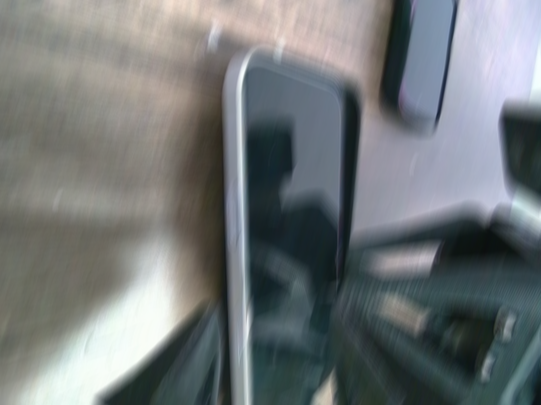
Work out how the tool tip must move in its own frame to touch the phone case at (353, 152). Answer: 4 cm right, 2 cm up and 10 cm forward
